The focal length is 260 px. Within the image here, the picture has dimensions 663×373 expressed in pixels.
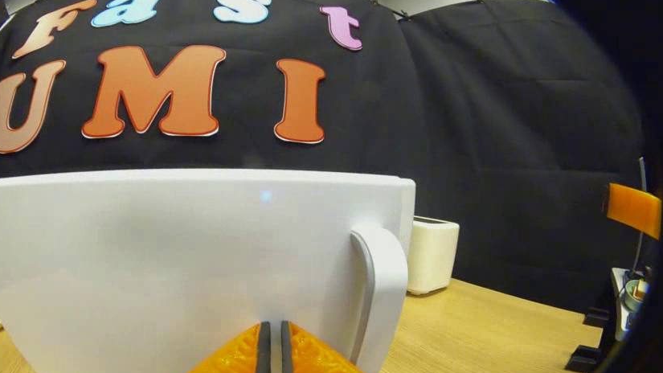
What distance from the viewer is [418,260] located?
474 mm

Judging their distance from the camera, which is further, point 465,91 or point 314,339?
point 465,91

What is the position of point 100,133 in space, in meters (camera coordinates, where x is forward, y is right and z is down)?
(0.407, -0.516, -0.164)

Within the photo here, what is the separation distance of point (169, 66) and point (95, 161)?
0.330m

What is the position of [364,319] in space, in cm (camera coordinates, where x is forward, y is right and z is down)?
(12.1, 2.2, 7.9)

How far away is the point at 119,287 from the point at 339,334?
5.47 inches

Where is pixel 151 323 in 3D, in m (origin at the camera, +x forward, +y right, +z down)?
(0.100, -0.099, 0.089)

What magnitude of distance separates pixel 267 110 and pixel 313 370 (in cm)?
66.1

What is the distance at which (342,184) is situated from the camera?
0.468 feet

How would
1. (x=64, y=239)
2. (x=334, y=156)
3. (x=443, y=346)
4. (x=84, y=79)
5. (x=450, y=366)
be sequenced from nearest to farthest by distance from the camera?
1. (x=64, y=239)
2. (x=450, y=366)
3. (x=443, y=346)
4. (x=84, y=79)
5. (x=334, y=156)

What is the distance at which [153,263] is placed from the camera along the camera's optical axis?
0.104 m

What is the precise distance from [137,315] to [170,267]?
0.045 meters

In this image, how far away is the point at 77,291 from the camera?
0.268 ft

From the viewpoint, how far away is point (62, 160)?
0.354 metres

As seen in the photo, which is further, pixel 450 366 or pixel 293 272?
pixel 450 366

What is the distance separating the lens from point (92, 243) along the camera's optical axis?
0.090m

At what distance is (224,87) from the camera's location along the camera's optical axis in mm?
574

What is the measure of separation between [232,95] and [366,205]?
583 mm

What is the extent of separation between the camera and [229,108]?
0.584m

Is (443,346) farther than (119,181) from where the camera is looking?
Yes

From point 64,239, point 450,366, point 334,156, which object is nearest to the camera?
point 64,239

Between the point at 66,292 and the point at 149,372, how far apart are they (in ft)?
0.277

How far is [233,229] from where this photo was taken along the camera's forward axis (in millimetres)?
120
